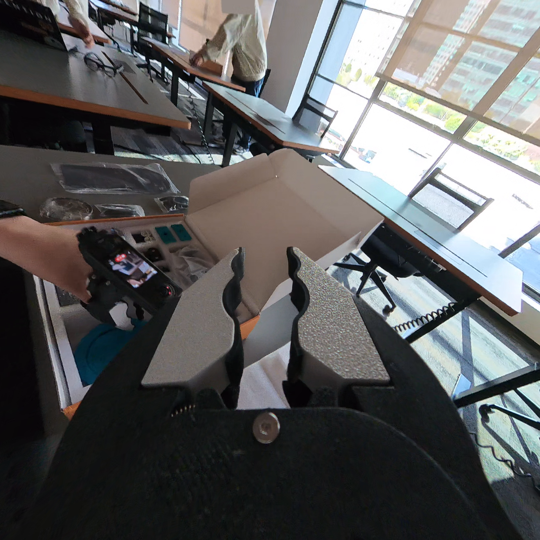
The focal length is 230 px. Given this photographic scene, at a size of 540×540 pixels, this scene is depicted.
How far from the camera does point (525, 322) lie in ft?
7.647

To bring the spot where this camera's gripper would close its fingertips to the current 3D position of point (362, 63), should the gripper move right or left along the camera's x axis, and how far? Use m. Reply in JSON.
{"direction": "right", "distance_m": 1.287}

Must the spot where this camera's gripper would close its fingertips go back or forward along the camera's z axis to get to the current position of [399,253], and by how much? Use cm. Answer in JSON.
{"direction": "forward", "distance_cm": 111.1}

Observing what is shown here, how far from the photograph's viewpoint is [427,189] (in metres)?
1.728

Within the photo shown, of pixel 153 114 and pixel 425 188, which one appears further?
pixel 425 188

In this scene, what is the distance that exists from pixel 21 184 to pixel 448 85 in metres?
3.793

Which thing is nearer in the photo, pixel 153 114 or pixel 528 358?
pixel 153 114

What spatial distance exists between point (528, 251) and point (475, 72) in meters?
1.964

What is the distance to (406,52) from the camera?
276.4 centimetres

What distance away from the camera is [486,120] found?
239.8 centimetres

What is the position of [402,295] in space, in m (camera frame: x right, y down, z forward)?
(1.274, 0.241, 2.173)

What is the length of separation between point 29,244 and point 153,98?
136.8 centimetres

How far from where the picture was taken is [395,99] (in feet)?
9.721

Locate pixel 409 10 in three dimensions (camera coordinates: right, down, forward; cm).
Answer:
(163.1, -304.6, 265.7)

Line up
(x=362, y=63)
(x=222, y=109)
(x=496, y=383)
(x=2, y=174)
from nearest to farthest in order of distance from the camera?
(x=2, y=174)
(x=496, y=383)
(x=222, y=109)
(x=362, y=63)

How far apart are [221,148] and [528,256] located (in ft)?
12.768

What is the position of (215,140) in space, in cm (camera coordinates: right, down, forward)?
(-80.5, -189.9, 331.5)

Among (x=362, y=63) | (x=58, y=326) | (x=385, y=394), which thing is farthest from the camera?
(x=362, y=63)

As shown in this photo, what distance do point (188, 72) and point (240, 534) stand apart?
124.59 inches

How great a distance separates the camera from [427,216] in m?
1.511

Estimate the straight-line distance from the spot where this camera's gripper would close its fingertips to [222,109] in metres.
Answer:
2.421

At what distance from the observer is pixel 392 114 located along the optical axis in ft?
9.908

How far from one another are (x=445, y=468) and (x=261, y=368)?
43.0cm

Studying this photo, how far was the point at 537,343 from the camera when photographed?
90.51 inches

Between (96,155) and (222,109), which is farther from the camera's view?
(222,109)

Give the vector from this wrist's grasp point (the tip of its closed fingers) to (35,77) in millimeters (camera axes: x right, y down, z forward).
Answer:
(-910, -736, 729)

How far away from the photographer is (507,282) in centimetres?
113.9
